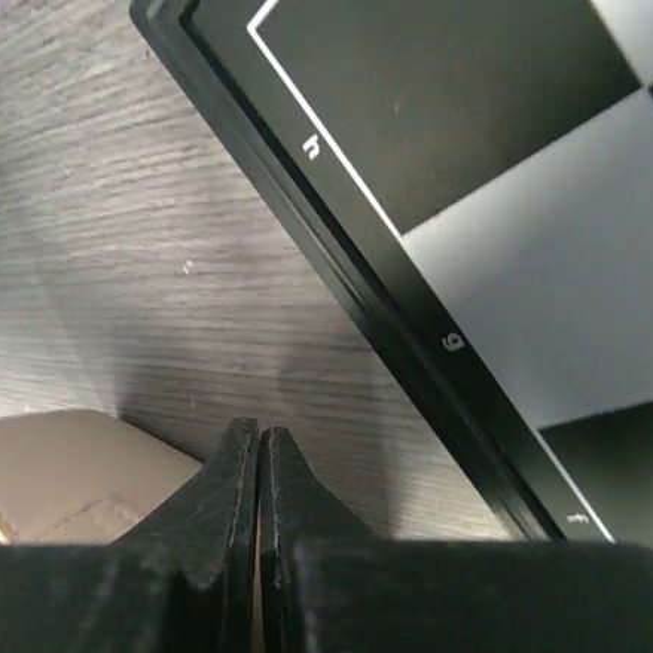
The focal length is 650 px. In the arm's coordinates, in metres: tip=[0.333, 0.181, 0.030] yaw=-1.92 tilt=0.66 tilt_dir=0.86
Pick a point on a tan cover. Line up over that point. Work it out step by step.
Tan cover: at (57, 475)
Where the gripper would land: (297, 396)
Offset right in the image ≈ -0.050 m
Offset up in the image ≈ -0.027 m
Image right, in the arm's axes = (cos(yaw), sin(yaw)) = (cos(-1.92), sin(-1.92)) = (-0.342, -0.940)
Image up, in the arm's axes = (-sin(yaw), cos(yaw)) = (0.940, -0.342)
Move = offset right · image right + offset up · image up = -0.050 · (-0.342, -0.940) + (-0.027) · (0.940, -0.342) = (-0.008, 0.056) m
Goal = tip + move = (0.333, 0.181) + (-0.008, 0.056) = (0.325, 0.237) m
Length of the move = √((-0.008)² + 0.056²) = 0.057 m
Already lined up (within 0.02 m)? 0.057 ≥ 0.02, so no
